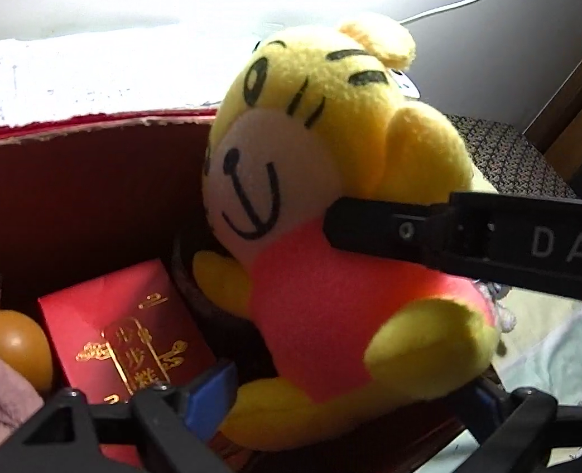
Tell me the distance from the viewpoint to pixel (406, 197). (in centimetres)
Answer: About 13.5 centimetres.
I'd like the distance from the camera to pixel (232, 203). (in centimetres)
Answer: 16.4 centimetres.
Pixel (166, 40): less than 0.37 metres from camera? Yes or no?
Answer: No
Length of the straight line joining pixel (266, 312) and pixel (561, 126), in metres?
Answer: It comes to 1.571 metres.
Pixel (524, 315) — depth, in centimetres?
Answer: Depth: 39.7 centimetres.
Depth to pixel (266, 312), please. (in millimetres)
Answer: It's about 158 millimetres away.
